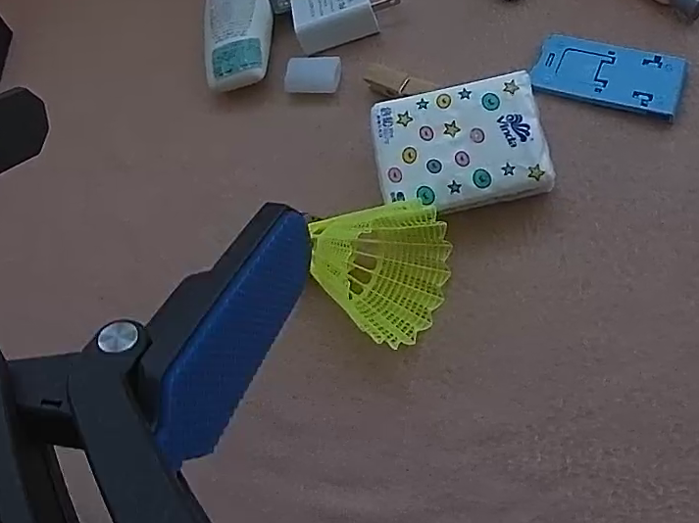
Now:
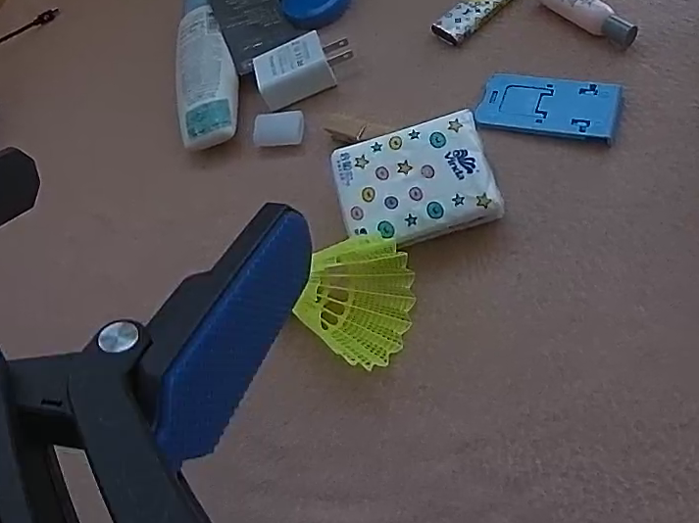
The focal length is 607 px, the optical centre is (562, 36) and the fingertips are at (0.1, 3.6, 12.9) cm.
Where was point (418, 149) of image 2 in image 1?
[468, 110]
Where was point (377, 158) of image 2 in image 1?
[422, 116]
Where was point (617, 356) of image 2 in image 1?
[661, 351]
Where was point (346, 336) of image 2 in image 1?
[371, 308]
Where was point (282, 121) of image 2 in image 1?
[317, 67]
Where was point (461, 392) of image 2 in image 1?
[491, 378]
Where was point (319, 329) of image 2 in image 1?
[342, 299]
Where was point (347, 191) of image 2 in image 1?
[386, 150]
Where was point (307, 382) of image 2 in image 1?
[323, 356]
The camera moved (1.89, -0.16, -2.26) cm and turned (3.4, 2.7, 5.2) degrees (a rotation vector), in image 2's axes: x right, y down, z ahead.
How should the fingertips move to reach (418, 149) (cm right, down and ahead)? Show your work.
Same point in image 1: (468, 110)
Lens distortion: too large to triangulate
Depth ≈ 28.3 cm
Right of the camera ≈ -6.9 cm
Down from the camera ≈ 5.4 cm
Offset = (right, down, depth) − fingertips = (-6.9, 5.4, 28.3) − (0.1, 3.6, 12.9) = (-7.0, 1.8, 15.4) cm
Is that point where the fingertips would close? no
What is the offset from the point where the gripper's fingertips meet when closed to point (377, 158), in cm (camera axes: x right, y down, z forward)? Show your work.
Same point in image 1: (422, 116)
Lens distortion: too large to triangulate
Depth ≈ 28.0 cm
Right of the camera ≈ -8.9 cm
Down from the camera ≈ 5.9 cm
Offset = (right, down, depth) − fingertips = (-8.9, 5.9, 28.0) − (0.1, 3.6, 12.9) = (-9.0, 2.3, 15.1) cm
Is that point where the fingertips would close? no
